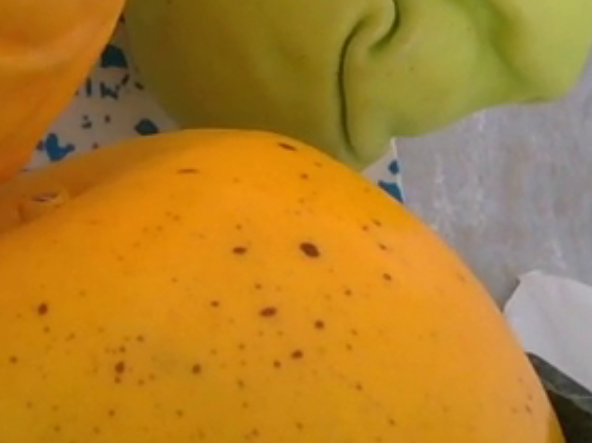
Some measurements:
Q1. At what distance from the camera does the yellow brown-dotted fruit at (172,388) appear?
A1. Maybe 62 millimetres.

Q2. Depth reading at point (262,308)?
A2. Approximately 67 millimetres.

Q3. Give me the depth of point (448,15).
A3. 100 millimetres or so.

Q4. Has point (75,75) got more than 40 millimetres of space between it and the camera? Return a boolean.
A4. true

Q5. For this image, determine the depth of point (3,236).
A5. Around 69 millimetres.

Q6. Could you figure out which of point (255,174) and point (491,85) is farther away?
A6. Point (491,85) is deeper.

